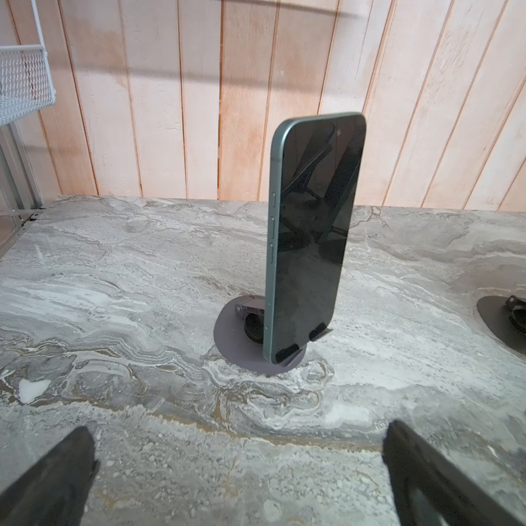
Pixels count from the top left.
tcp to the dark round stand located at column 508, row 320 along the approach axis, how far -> ~18.1 cm
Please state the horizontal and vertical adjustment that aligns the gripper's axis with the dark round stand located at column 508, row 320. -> right 27.6 cm / down 8.7 cm
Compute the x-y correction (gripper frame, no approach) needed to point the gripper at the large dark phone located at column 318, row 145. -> right 4.3 cm / up 7.4 cm
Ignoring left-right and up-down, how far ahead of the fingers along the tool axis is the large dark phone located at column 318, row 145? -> ~9.9 cm
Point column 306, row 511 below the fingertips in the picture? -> yes
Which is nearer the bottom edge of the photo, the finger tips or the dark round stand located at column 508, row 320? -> the finger tips
